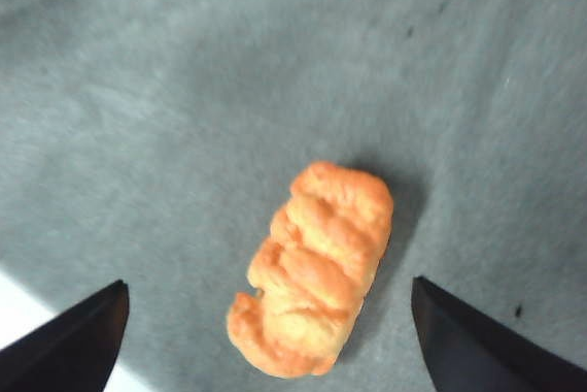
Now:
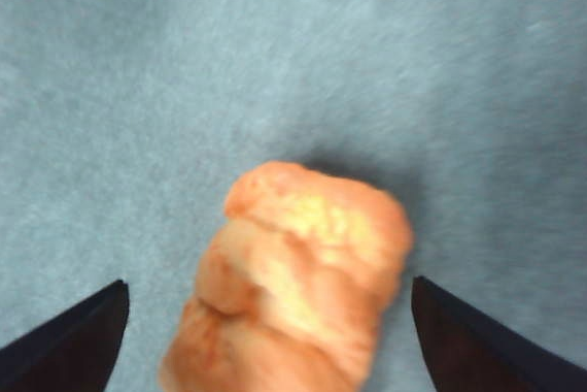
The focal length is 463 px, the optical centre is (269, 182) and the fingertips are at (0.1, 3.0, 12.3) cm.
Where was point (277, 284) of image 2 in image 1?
[310, 224]
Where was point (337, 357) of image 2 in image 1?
[342, 267]
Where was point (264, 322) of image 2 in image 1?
[304, 245]
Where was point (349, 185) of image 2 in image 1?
[358, 174]
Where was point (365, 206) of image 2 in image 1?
[364, 186]
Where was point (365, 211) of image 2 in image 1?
[364, 188]
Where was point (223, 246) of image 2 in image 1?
[287, 207]
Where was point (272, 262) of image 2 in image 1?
[308, 213]
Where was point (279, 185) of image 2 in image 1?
[319, 174]
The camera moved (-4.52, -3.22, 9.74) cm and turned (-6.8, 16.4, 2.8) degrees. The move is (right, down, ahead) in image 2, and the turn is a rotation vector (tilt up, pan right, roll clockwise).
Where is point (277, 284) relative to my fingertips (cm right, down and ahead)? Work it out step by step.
Same point in image 1: (310, 224)
Lens distortion: small
Without the rotation = (310, 224) rotated by (6.8, -16.4, -2.8) degrees = (177, 170)
Shift in y = 170 - 284 = -114 px
Pixels from centre = 170 - 182 = -12 px
Depth = (focal length * move down - pixels from centre * move ahead) / shift = (463 * (-3.22) - (-12) * 9.74) / (-114) = (-1490.86 - (-116.88)) / (-114) = -1373.98 / (-114) = 12.1 cm
Right of the camera = (x - centre x) * depth / focal length = (277 - 269) * 12.1 / 463 = 0.2 cm
Down from the camera = (y - centre y) * depth / focal length = (284 - 182) * 12.1 / 463 = 2.7 cm
Offset = (right, down, depth) - fingertips = (0.2, 2.7, 12.1) - (0.1, 3.0, 12.3) = (0.1, -0.3, -0.2) cm
Is that point where the fingertips would close? yes
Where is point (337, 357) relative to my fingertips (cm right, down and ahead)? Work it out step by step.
Same point in image 1: (342, 267)
Lens distortion: small
Without the rotation = (342, 267) rotated by (6.8, -16.4, -2.8) degrees = (211, 210)
Shift in y = 210 - 357 = -147 px
Pixels from centre = 210 - 182 = 28 px
Depth = (focal length * move down - pixels from centre * move ahead) / shift = (463 * (-3.22) - 28 * 9.74) / (-147) = (-1490.86 - 272.72) / (-147) = -1763.58 / (-147) = 12.0 cm
Right of the camera = (x - centre x) * depth / focal length = (337 - 269) * 12.0 / 463 = 1.8 cm
Down from the camera = (y - centre y) * depth / focal length = (357 - 182) * 12.0 / 463 = 4.5 cm
Offset = (right, down, depth) - fingertips = (1.8, 4.5, 12.0) - (0.1, 3.0, 12.3) = (1.7, 1.5, -0.3) cm
Is that point where the fingertips would close? maybe
